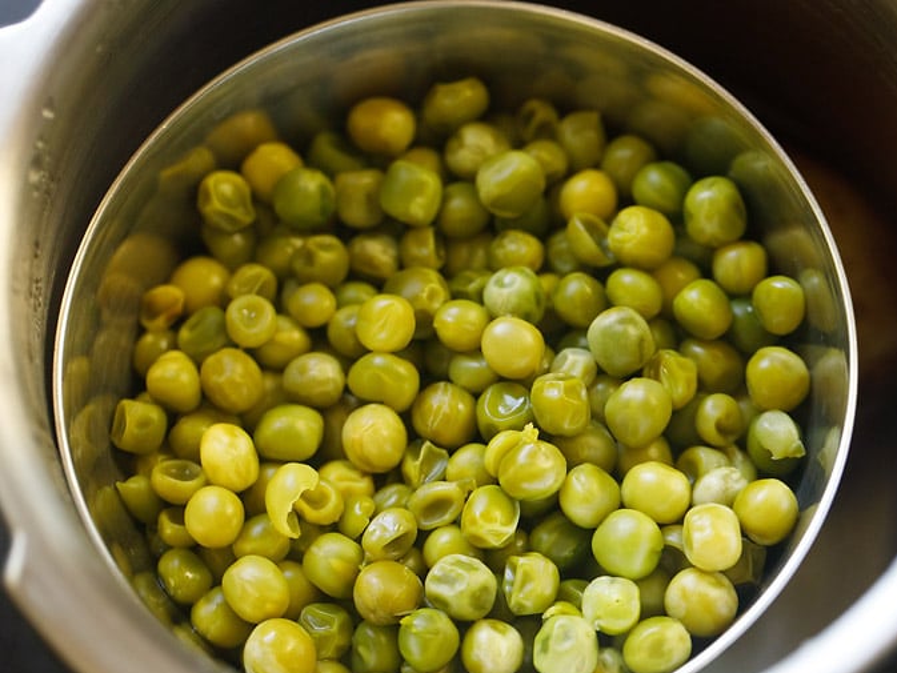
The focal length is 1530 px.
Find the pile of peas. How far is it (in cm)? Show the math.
Location: (463, 413)
Edges: (116, 440), (809, 381)
Size in pixels = √((809 - 116)² + (440 - 381)²) = 696 px
Actual size ≈ 9.7 cm
Depth = focal length × actual size / size in pixels = 1530 × 9.7 / 696 = 21.3 cm
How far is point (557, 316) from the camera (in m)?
0.23
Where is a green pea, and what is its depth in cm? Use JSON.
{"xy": [279, 656], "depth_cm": 19.4}
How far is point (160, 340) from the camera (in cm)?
21.8
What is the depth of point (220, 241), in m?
0.23
